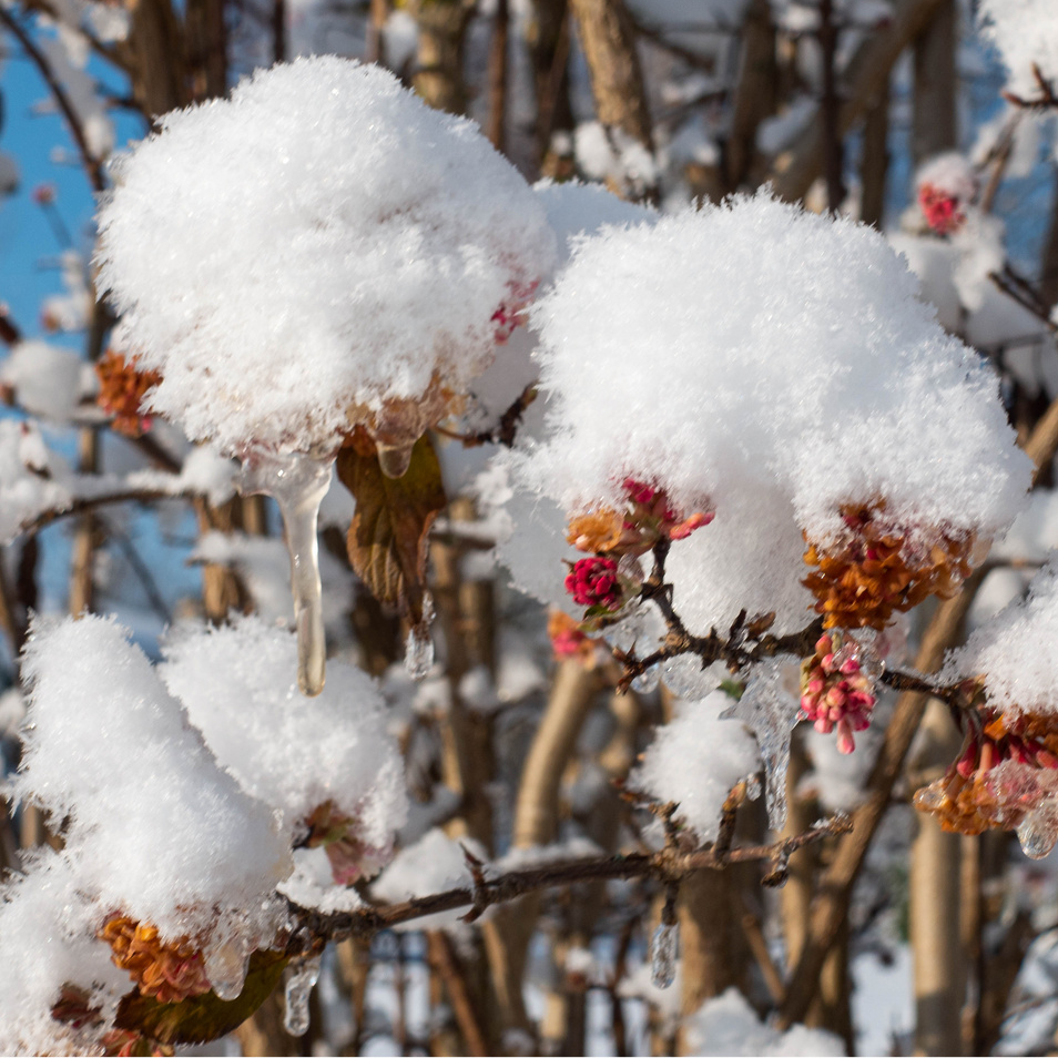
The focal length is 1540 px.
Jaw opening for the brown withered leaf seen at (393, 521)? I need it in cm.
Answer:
2.1 cm
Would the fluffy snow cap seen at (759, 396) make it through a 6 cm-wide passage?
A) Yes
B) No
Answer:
B) No
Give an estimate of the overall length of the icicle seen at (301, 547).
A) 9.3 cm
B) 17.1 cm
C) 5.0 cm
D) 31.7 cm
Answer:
C) 5.0 cm
